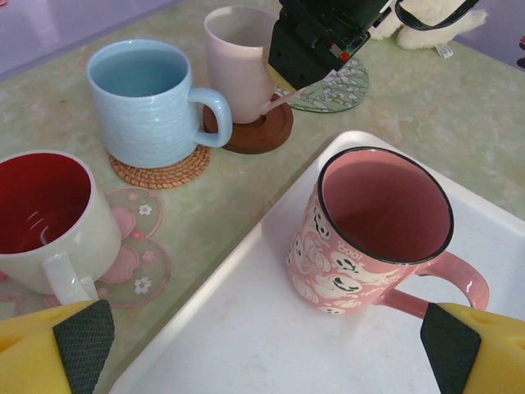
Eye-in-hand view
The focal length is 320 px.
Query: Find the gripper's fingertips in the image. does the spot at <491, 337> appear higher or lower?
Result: Lower
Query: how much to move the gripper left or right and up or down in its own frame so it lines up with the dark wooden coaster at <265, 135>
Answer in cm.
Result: Left by 0.4 centimeters, down by 4.8 centimeters
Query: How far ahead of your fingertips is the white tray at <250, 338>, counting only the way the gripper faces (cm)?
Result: 9.9 centimeters
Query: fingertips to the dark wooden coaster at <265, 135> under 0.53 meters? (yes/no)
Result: Yes
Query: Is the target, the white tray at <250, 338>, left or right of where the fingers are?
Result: Left
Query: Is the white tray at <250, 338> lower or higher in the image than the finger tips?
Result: Lower
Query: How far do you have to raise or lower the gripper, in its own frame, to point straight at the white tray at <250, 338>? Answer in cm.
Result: Down by 15.0 centimeters
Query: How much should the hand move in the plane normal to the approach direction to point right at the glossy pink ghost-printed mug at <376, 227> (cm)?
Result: Right by 9.0 centimeters, down by 8.0 centimeters
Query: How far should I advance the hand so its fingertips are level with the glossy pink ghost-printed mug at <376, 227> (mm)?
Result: 154 millimeters
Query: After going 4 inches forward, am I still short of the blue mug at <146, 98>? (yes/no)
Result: Yes
